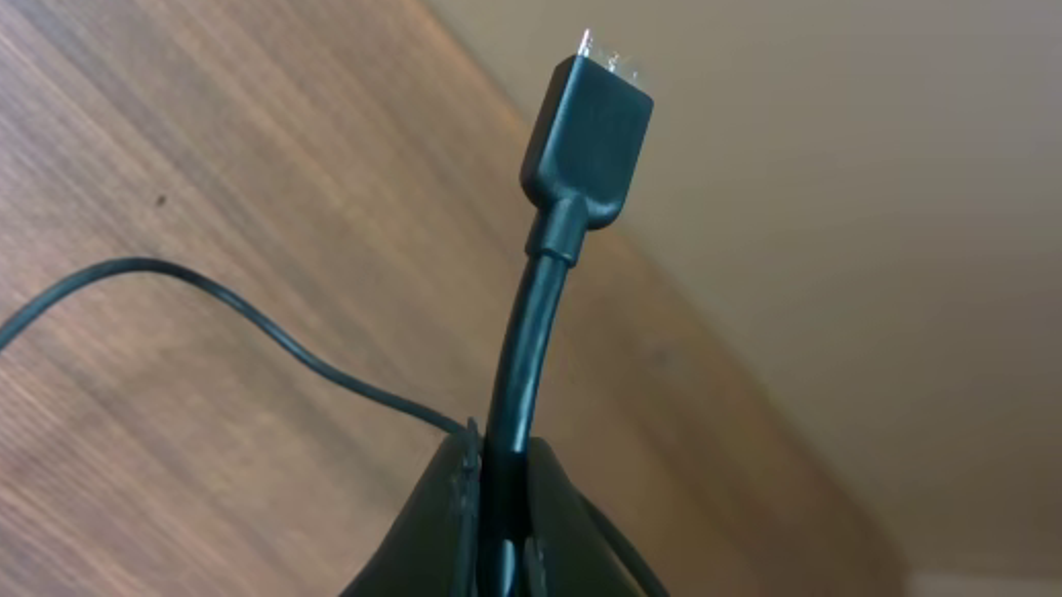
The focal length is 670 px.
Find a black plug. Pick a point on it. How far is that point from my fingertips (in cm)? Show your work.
Where the fingertips would meet: pixel (498, 470), depth ≈ 9.5 cm
Black plug: pixel (591, 126), depth ≈ 9.9 cm
Forward = object depth - fingertip depth = 9.9 - 9.5 = 0.4 cm
Right of the fingertips ≈ 1.4 cm
Down from the fingertips ≈ -5.0 cm
Distance = √(forward² + right² + down²) = √(0.4² + 1.4² + (-5.0)²) = 5.2 cm
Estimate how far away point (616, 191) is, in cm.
9.9
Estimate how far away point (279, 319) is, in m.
0.340
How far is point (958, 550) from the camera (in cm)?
58.4
